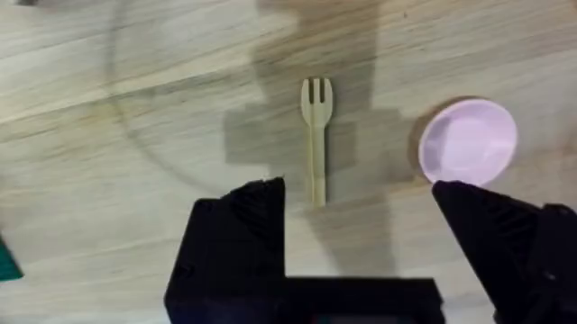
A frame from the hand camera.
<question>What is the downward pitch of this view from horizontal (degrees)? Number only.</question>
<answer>69</answer>
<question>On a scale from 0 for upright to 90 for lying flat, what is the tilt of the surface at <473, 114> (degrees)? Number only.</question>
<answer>67</answer>
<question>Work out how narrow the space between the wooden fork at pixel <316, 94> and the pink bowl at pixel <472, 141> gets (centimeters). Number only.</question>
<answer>7.4</answer>
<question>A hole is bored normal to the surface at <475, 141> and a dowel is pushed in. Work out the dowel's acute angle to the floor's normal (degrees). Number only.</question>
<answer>1</answer>
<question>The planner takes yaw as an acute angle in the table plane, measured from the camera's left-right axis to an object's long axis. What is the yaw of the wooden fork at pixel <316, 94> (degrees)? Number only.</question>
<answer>89</answer>
